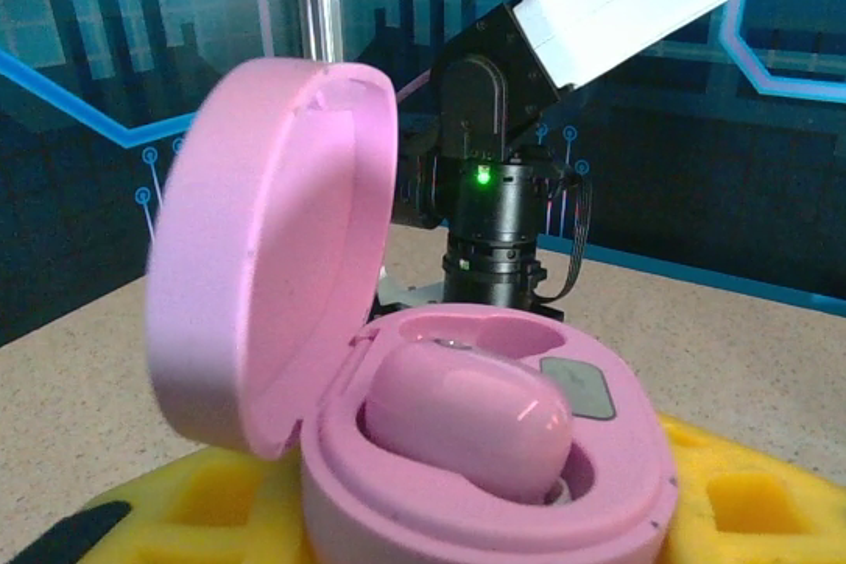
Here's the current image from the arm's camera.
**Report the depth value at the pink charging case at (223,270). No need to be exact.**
Approximately 0.04 metres

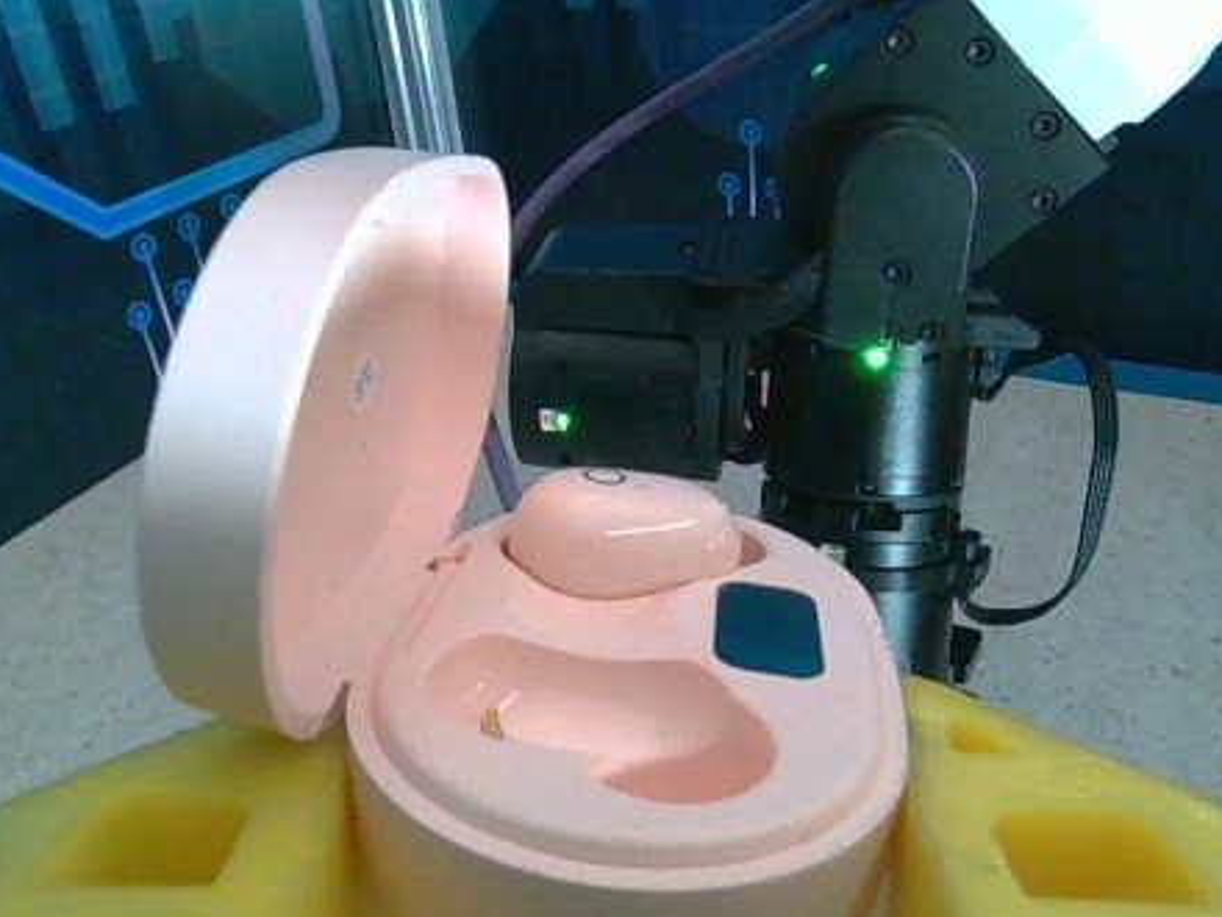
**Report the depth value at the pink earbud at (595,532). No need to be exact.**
Approximately 0.09 metres

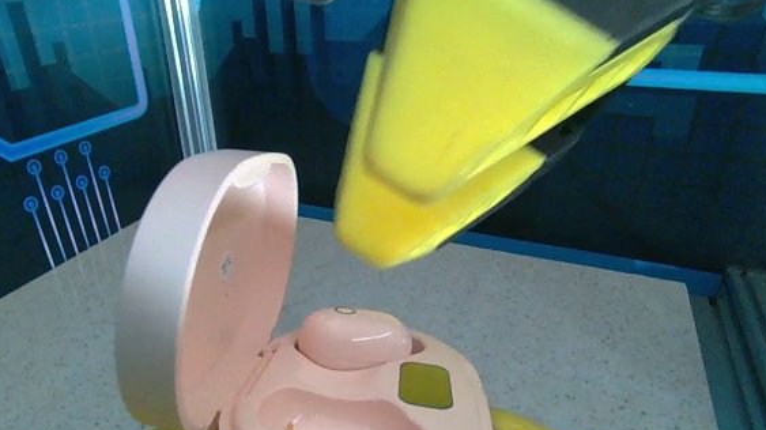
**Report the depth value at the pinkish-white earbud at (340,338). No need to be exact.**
Approximately 0.09 metres

